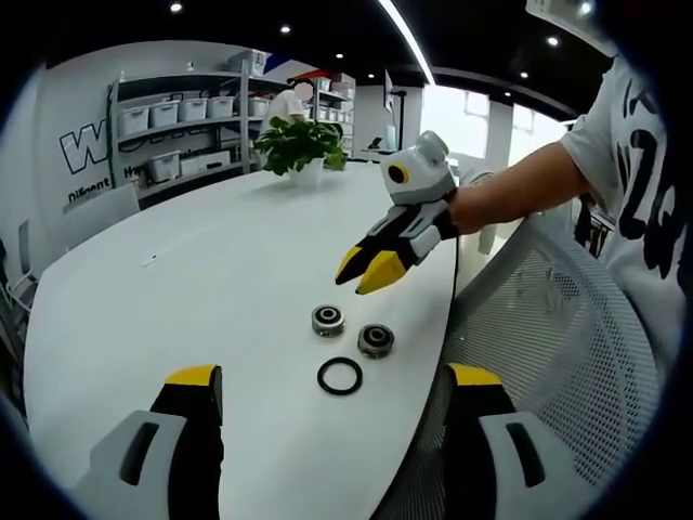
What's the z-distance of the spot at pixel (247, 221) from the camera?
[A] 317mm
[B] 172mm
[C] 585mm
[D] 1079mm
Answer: C
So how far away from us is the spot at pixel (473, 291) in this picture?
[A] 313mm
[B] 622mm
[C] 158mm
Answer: A
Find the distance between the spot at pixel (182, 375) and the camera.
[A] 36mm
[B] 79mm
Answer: B
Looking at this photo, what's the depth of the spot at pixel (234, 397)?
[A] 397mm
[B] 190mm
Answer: B
